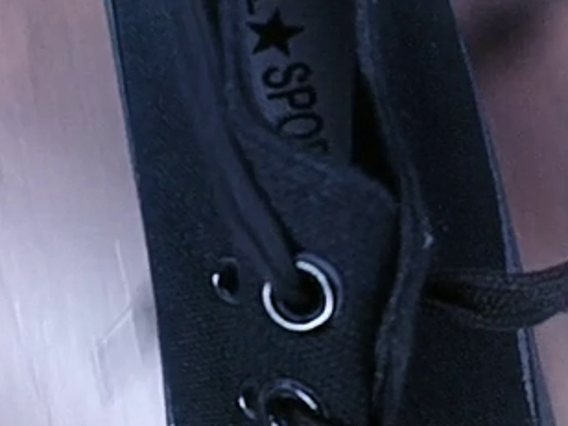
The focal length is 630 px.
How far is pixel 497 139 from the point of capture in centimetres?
14.4

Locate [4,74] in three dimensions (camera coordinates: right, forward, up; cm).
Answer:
(-7.4, 15.0, 3.5)

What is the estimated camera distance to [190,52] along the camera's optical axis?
9.2cm

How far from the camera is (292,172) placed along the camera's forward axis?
86 millimetres

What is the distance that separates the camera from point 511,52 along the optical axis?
0.142 meters

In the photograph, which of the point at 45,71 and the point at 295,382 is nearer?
the point at 295,382

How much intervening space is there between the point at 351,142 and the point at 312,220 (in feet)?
0.048

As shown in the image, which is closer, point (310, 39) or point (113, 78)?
point (310, 39)

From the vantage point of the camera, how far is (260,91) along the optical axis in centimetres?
9.2

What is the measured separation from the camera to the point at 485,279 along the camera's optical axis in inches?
3.73

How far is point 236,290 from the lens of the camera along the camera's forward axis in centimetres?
8.7

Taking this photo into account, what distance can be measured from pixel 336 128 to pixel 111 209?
80 millimetres

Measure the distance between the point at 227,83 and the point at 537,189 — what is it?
92 millimetres

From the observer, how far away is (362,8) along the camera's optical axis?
93mm

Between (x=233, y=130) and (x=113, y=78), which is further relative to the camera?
(x=113, y=78)

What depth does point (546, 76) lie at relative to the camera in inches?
5.61

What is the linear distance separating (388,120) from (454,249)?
0.88 inches

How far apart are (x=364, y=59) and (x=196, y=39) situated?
0.026 m

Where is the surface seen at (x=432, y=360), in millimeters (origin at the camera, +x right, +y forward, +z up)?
(22, 89, -22)

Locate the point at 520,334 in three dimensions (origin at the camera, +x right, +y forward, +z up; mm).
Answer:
(38, 95, -20)
